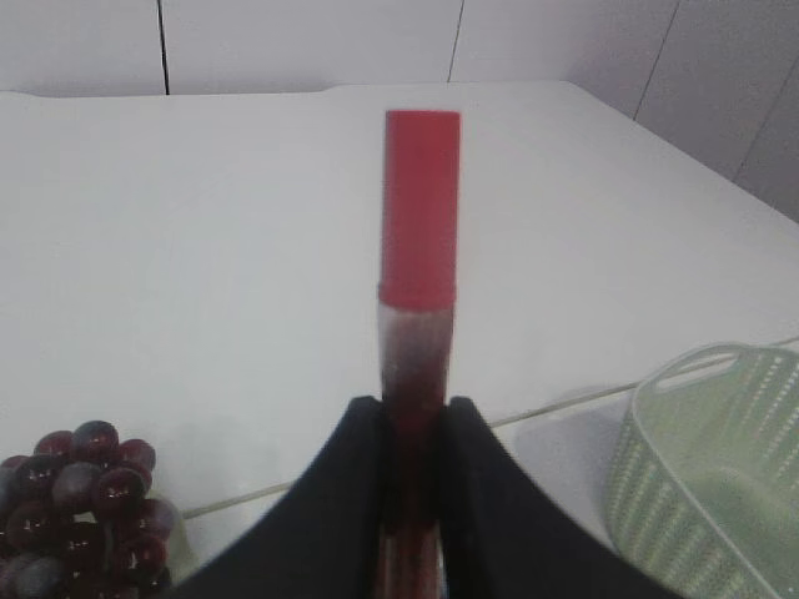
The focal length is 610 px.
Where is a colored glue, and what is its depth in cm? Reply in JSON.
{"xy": [418, 251], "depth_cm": 9.6}
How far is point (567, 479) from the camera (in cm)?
37.5
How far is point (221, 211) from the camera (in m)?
0.561
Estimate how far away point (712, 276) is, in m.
0.583
